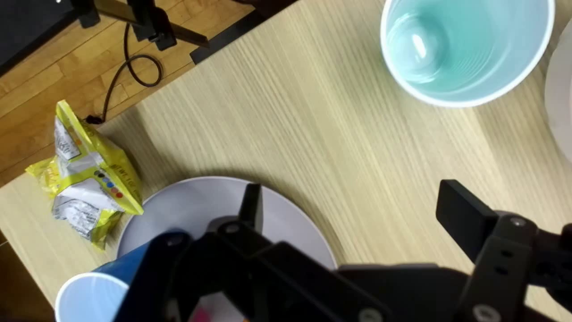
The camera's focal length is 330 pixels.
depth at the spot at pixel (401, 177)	32.9 cm
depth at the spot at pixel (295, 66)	32.3 cm
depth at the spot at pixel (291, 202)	34.7 cm
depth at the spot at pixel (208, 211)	36.6 cm
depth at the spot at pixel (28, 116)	125.2 cm
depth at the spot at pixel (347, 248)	35.5 cm
